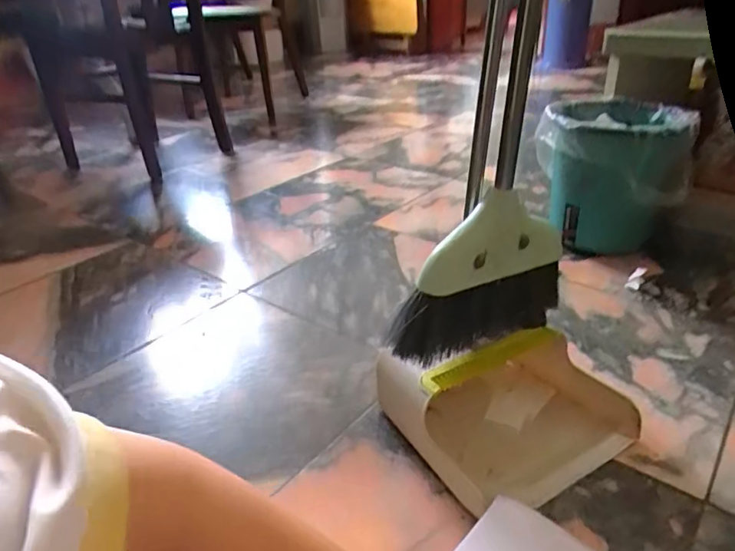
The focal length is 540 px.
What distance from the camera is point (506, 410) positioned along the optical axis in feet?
2.633

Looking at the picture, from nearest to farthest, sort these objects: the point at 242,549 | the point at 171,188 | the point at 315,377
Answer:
the point at 242,549, the point at 315,377, the point at 171,188

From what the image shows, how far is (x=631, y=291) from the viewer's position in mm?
1192

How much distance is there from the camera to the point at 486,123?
650 mm

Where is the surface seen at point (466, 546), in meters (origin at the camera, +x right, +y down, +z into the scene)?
(0.101, 0.277, 0.548)

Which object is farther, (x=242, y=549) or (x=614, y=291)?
(x=614, y=291)

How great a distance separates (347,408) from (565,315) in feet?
1.795

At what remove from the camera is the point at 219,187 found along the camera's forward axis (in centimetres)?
201.7

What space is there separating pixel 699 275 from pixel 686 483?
0.734 metres

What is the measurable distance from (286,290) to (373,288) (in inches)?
7.68

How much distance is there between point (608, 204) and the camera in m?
1.277

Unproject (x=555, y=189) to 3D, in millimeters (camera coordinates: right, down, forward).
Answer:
(493, -225, 1405)

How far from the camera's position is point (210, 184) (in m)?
2.017

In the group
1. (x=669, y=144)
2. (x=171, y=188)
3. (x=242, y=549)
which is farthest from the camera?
(x=171, y=188)

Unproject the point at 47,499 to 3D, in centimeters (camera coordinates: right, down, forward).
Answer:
(-10.5, 7.3, 17.5)

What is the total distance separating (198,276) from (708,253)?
4.162ft

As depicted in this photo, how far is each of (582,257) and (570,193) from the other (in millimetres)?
167

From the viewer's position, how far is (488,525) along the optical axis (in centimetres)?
56.4

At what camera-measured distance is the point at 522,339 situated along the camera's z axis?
771 mm

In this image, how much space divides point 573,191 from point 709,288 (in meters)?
0.379

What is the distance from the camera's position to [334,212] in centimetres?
168.0

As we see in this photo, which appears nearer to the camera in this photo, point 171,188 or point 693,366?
point 693,366

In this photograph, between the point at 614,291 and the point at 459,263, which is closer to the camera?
the point at 459,263
